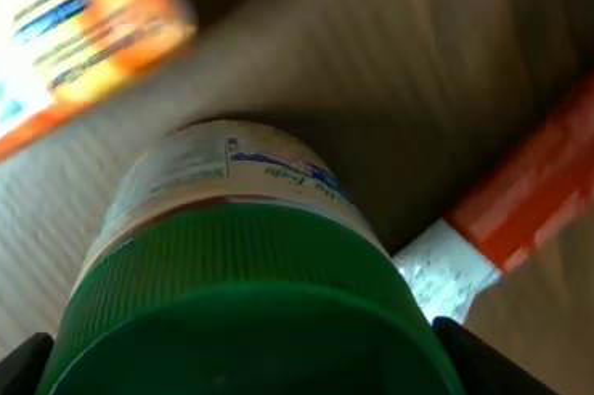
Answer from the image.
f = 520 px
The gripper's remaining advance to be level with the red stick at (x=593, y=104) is 6.1 cm.
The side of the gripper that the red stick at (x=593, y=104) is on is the right.
